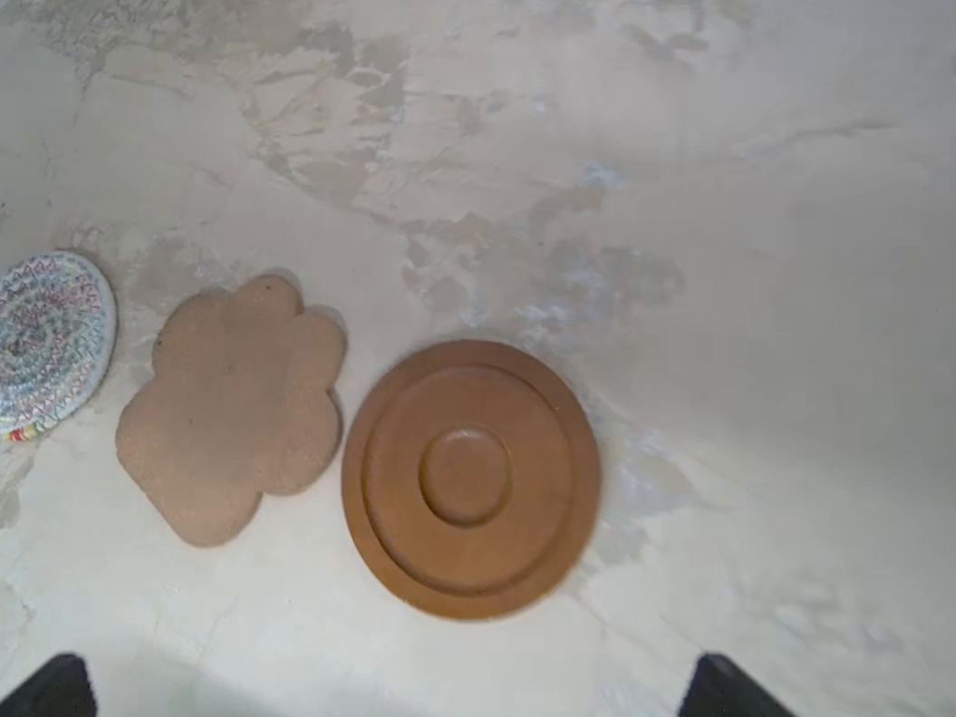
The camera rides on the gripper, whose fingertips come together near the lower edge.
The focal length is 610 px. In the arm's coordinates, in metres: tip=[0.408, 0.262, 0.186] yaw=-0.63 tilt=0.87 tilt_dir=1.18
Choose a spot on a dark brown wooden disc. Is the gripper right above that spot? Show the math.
Dark brown wooden disc: pixel (474, 475)
Where the gripper would land: (496, 636)
Error right in the image ≈ -0.005 m
Error up in the image ≈ 0.059 m
Image right, in the arm's axes = (cos(yaw), sin(yaw)) = (cos(-0.63), sin(-0.63)) = (0.808, -0.589)
Image up, in the arm's axes = (-sin(yaw), cos(yaw)) = (0.589, 0.808)
Move = error right · image right + error up · image up = -0.005 · (0.808, -0.589) + 0.059 · (0.589, 0.808) = (0.031, 0.051) m
New position = tip + move = (0.408, 0.262) + (0.031, 0.051) = (0.439, 0.313) m
Distance to move = √(0.031² + 0.051²) = 0.060 m
Lined up (within 0.02 m)? 0.060 ≥ 0.02, so no
